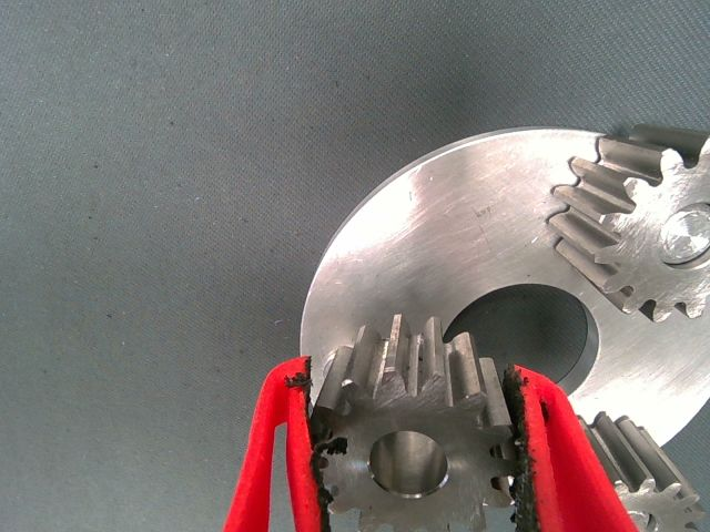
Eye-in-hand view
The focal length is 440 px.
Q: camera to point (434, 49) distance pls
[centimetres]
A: 11.0cm
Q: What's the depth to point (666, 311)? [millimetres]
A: 102mm
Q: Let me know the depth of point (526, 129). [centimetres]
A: 11.2cm
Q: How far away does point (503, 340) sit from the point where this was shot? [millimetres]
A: 144mm
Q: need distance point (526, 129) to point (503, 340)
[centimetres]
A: 6.8cm
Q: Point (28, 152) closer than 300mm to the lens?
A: Yes
